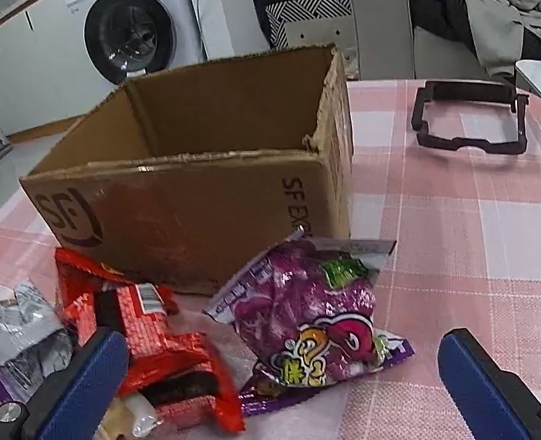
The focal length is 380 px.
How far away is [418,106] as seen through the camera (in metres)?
0.382

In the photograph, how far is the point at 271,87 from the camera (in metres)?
0.314

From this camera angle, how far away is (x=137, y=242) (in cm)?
23.3

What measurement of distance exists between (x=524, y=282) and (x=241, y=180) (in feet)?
0.631

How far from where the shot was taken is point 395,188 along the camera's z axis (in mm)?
306

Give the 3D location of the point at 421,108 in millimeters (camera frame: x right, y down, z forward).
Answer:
(165, -123, 379)

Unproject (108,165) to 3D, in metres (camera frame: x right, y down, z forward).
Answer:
(-0.092, -0.031, 0.198)

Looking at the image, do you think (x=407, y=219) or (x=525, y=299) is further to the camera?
(x=407, y=219)

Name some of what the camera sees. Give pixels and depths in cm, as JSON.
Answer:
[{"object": "red pack", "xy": [167, 344], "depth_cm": 16.6}]

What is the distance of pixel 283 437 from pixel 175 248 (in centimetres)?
12.6

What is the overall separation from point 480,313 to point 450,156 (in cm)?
17.8

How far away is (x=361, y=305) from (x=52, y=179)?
0.649 ft

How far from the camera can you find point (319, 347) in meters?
0.171

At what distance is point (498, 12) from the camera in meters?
0.996

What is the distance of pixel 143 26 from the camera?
1.678 metres

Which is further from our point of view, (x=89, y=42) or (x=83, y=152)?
(x=89, y=42)

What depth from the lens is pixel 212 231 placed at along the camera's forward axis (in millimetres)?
206

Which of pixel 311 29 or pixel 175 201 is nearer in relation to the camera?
pixel 175 201
